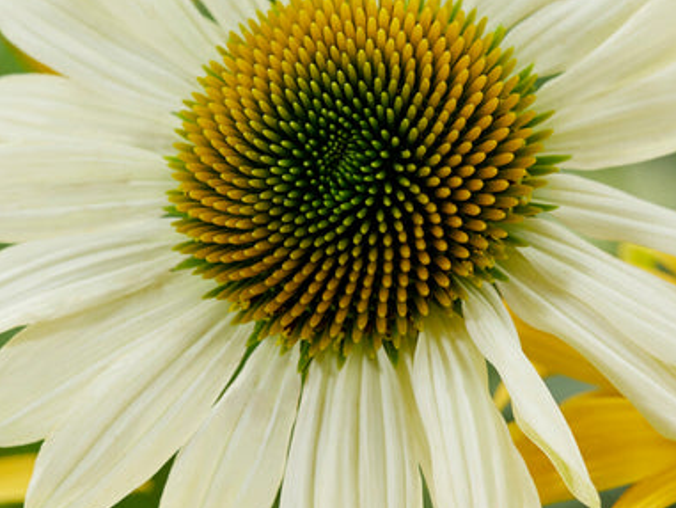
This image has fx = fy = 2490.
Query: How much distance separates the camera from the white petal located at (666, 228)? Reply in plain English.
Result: Maybe 25.7 centimeters.
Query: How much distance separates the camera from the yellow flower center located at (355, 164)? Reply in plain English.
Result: Maybe 26.4 centimeters.
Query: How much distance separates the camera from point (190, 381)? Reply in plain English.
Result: Maybe 26.3 centimeters.
